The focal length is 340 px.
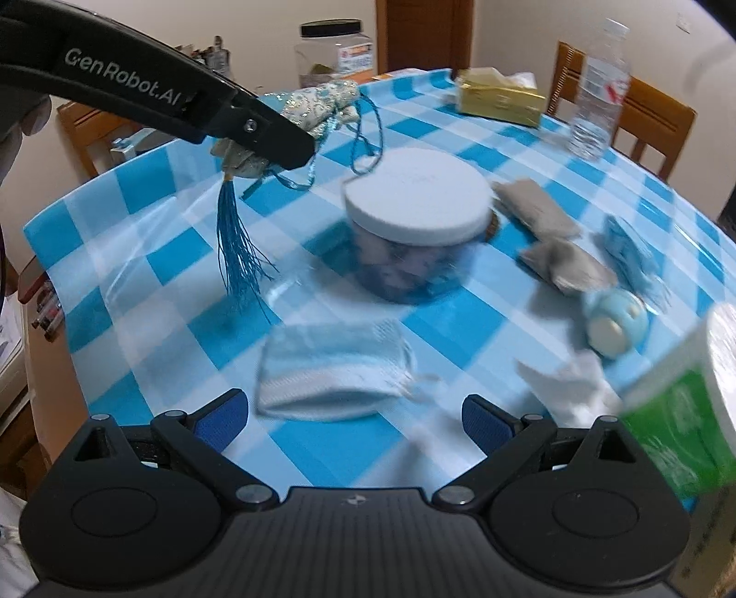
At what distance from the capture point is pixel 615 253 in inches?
9.83

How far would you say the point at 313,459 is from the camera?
6.90 inches

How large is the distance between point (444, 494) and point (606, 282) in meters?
0.215

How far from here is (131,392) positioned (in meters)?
0.198

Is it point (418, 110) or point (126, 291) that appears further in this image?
point (418, 110)

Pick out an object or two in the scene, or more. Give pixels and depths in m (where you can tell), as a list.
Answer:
- light blue pouch (331, 373)
- clear jar (405, 262)
- sachet (318, 106): 0.128 m

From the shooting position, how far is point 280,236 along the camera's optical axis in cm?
28.0

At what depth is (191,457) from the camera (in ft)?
0.234

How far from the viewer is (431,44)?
155.8 centimetres

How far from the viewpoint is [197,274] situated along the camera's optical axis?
0.851 ft

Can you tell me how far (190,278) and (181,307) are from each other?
2.9cm

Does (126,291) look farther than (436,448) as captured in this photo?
Yes

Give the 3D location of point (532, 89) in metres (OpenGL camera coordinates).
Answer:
(0.265, 0.343, -0.385)

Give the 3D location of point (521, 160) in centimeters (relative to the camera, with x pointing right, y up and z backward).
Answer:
(19.9, 18.8, -35.2)

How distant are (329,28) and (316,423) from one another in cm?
47.6

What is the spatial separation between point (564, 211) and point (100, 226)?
0.447 metres

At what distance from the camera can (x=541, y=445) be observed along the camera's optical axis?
7.8cm
